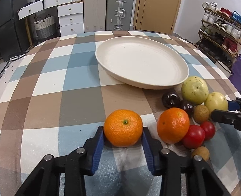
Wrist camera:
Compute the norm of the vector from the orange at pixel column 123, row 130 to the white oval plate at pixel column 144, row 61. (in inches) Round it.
about 7 inches

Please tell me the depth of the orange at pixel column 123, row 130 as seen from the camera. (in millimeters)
about 100 millimeters

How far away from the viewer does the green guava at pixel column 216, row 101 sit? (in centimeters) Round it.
about 12 centimeters

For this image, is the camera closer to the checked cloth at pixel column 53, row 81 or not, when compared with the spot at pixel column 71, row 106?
nope

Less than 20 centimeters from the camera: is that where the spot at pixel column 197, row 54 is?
nope

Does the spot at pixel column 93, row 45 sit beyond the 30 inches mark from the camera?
nope

